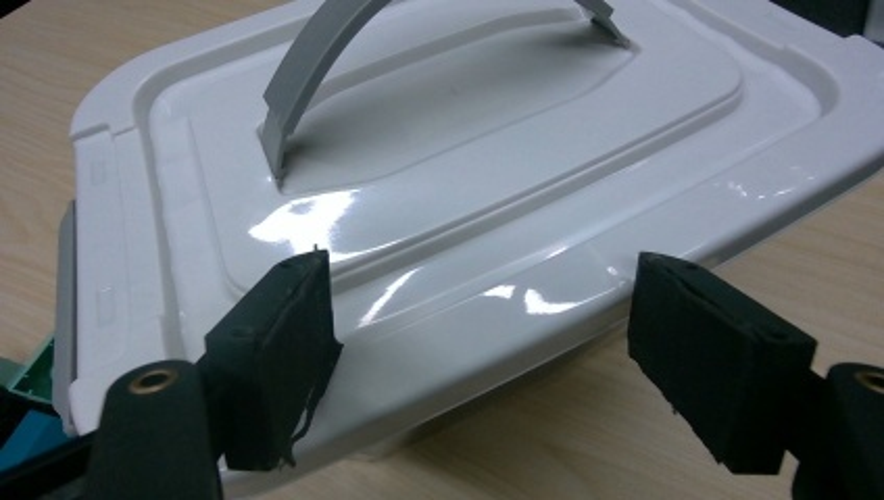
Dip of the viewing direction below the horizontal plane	57°
